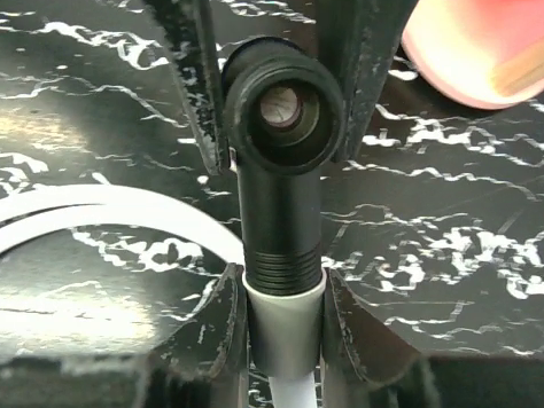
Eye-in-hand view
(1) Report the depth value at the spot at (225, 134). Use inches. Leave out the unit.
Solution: 3.8
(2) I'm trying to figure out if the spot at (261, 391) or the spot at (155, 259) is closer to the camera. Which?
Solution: spot at (261, 391)
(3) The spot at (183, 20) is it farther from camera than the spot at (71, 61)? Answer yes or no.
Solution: no
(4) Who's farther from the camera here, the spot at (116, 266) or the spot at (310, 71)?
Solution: spot at (116, 266)
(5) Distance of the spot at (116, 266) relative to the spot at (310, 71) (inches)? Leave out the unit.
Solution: 11.3
